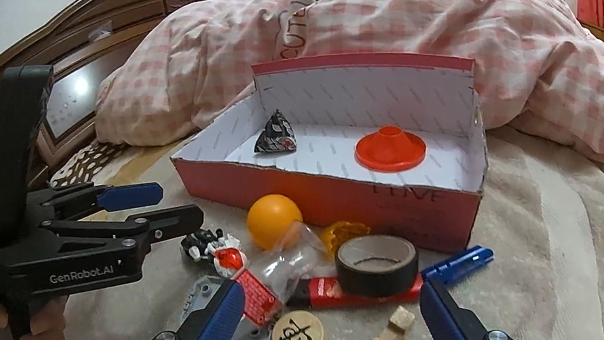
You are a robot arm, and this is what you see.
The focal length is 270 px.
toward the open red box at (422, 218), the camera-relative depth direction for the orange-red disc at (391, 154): closer
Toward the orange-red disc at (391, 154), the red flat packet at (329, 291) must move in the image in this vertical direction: up.
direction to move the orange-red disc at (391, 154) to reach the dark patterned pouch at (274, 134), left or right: left
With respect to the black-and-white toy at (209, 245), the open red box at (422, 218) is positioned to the right in the frame.
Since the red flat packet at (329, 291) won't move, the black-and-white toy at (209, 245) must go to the right in the image to meet it.
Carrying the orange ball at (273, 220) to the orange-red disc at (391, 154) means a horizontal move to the right in the frame.
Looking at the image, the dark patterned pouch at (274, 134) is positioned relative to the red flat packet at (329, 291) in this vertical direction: up.
